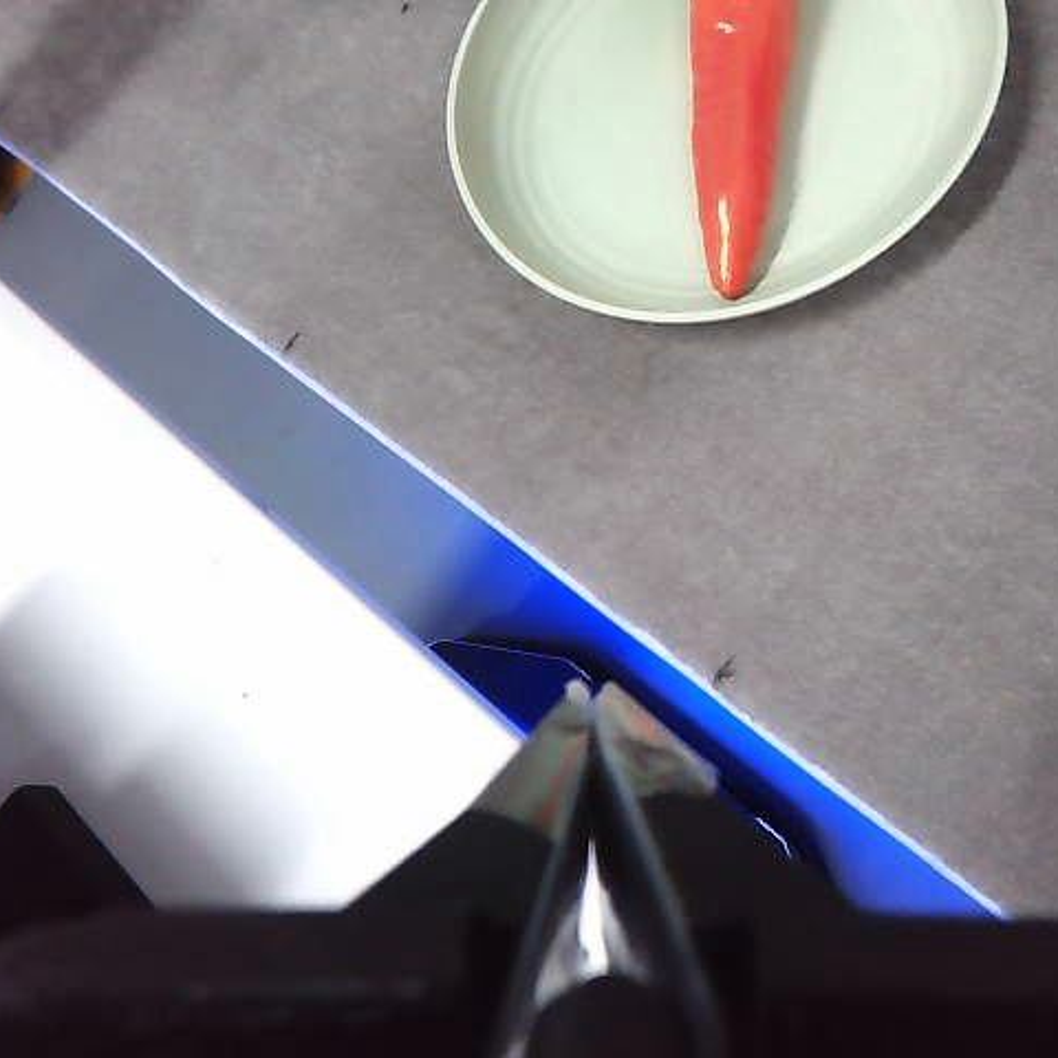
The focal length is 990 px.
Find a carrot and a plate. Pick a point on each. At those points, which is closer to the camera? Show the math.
Carrot: at (741, 38), depth ~ 34.2 cm
Plate: at (569, 89), depth ~ 39.7 cm
Compare the depths: 34.2 < 39.7
Closer to the camera: carrot
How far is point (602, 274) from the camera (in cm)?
36.9
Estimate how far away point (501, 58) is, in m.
0.411
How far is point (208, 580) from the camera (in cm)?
37.7
